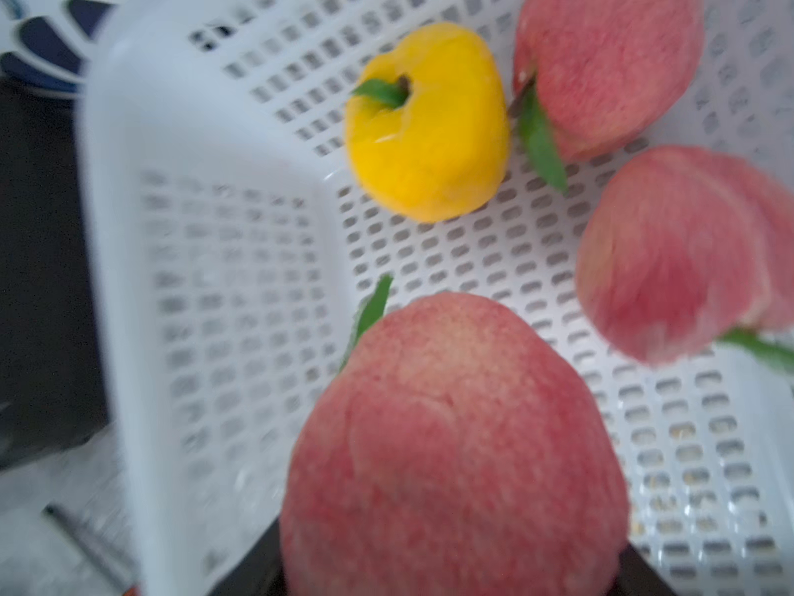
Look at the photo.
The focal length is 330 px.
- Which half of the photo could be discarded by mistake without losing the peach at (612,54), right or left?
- Left
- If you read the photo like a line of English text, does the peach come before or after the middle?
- After
